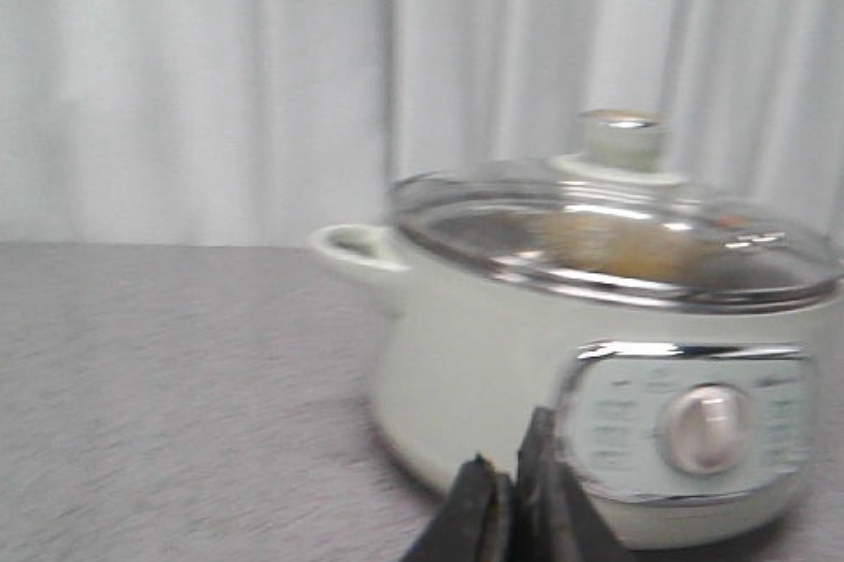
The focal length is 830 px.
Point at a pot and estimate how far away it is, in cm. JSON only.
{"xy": [603, 291], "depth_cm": 33.7}
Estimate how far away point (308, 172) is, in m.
0.774
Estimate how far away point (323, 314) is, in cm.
64.4
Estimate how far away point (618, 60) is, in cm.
82.8
